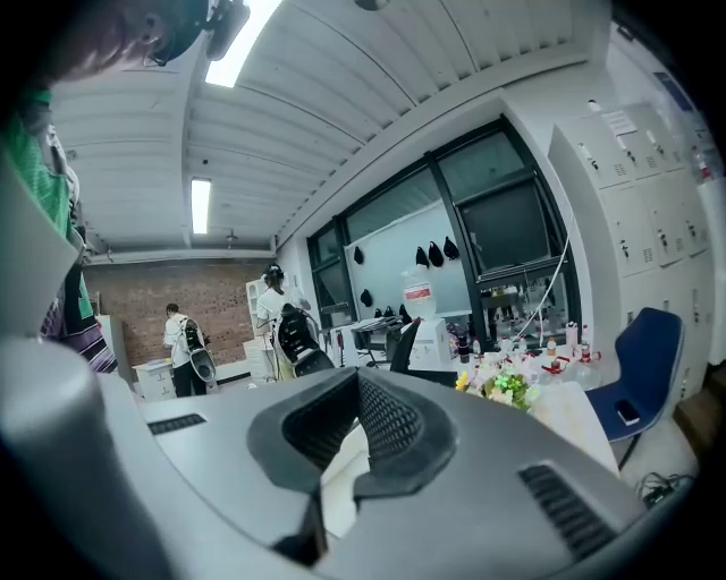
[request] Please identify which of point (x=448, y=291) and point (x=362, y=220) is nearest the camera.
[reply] Point (x=448, y=291)
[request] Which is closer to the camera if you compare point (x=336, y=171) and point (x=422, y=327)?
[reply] Point (x=422, y=327)
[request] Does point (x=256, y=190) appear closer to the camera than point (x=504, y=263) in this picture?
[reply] No
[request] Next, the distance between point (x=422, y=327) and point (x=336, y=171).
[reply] 2.26 metres
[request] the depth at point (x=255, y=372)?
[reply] 2.66 metres
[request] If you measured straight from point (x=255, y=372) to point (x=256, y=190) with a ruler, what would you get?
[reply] 3.05 metres
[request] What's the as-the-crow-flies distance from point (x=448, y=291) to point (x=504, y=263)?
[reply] 0.63 metres
